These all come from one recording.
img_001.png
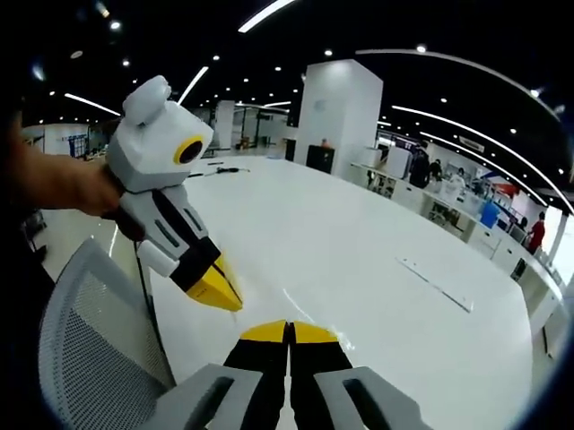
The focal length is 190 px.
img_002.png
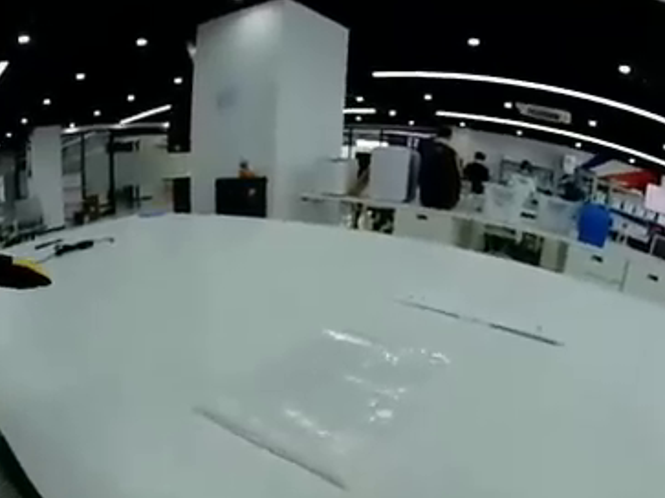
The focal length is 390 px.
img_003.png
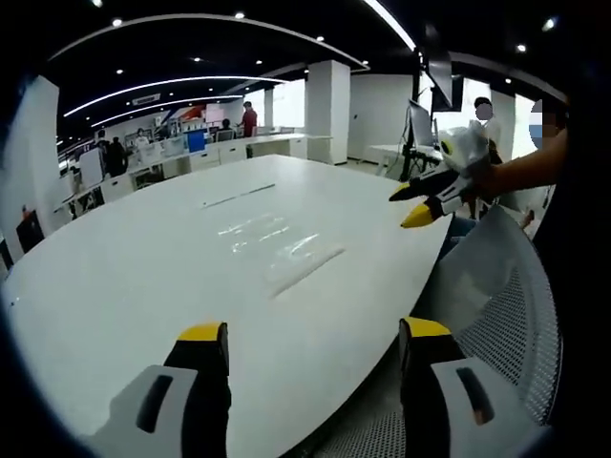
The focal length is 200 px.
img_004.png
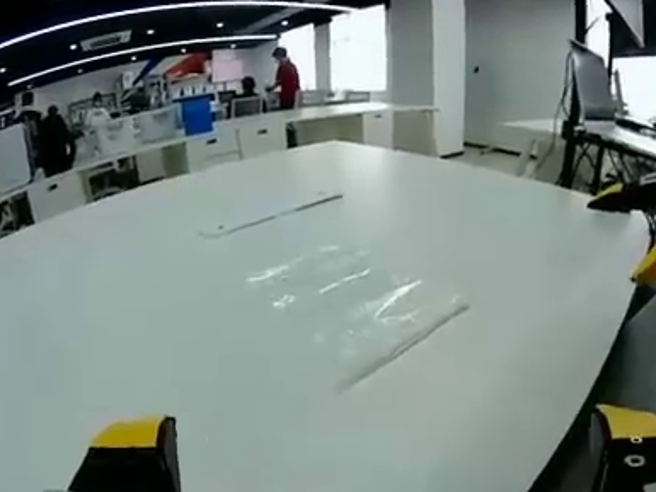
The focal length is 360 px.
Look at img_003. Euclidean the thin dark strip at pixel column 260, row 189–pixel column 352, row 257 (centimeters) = 45.1
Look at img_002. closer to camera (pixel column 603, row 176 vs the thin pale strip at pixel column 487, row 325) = thin pale strip at pixel column 487, row 325
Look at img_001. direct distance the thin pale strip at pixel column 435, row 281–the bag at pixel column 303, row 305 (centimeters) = 39.8
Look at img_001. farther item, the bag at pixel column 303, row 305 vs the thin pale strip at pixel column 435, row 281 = thin pale strip
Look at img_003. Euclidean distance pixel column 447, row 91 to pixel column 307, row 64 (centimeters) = 429.8
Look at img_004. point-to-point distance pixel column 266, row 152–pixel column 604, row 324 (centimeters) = 248.0
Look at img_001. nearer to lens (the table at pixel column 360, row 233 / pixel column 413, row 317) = pixel column 413, row 317
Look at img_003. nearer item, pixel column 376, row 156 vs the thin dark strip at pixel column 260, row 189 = thin dark strip at pixel column 260, row 189
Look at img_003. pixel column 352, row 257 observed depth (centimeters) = 36.7
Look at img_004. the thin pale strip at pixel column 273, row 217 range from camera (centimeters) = 67.4
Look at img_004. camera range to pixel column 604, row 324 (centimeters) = 30.3
